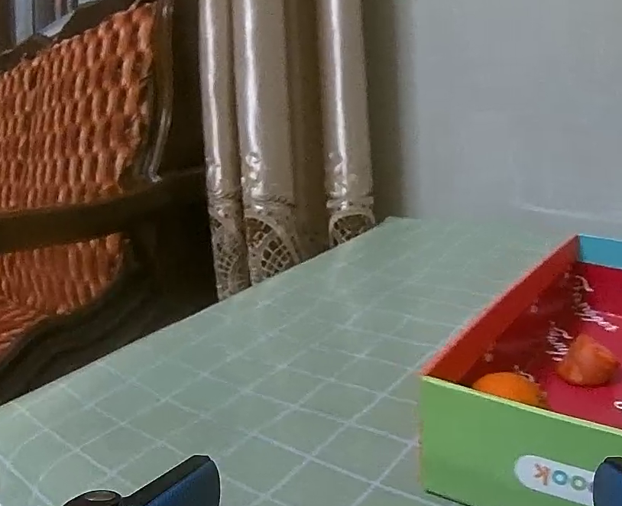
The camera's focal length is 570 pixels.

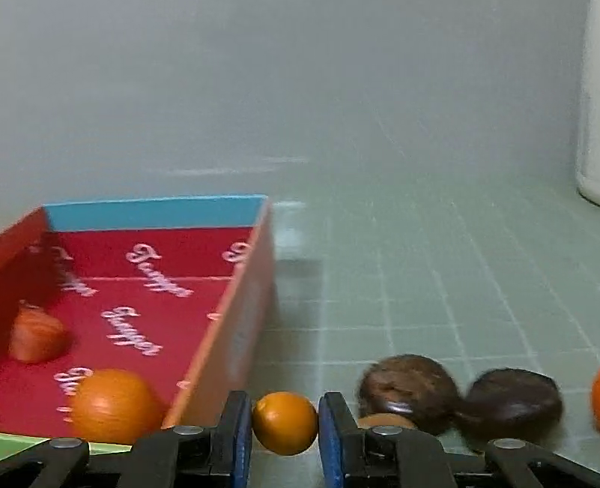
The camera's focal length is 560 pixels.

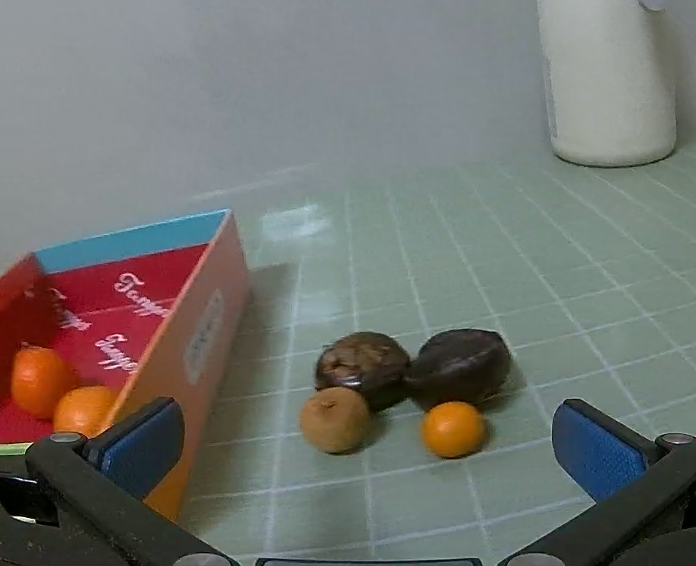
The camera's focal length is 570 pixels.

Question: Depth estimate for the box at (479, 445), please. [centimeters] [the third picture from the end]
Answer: approximately 19.7 centimeters

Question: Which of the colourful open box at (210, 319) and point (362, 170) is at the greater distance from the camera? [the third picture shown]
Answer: point (362, 170)

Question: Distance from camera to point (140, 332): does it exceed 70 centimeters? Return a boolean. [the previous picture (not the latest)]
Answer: false

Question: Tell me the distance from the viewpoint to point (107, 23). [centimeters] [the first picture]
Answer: approximately 87.8 centimeters

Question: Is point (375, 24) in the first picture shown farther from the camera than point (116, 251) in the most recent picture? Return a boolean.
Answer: true

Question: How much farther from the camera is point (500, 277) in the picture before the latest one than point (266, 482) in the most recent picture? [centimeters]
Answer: 13.7 centimeters

